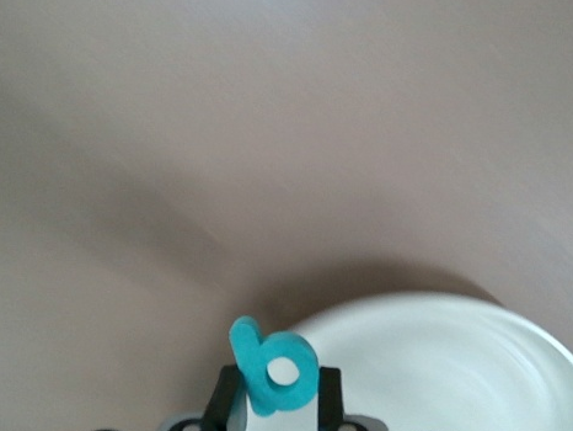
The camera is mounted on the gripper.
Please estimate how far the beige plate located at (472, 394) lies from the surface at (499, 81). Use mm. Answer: Close to 152 millimetres.
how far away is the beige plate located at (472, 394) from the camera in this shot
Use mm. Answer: The depth is 233 millimetres.
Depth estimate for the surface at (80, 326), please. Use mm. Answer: 229 millimetres from the camera.
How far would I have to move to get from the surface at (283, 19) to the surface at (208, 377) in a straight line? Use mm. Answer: Close to 169 millimetres.
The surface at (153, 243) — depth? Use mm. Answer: Maybe 219 millimetres.
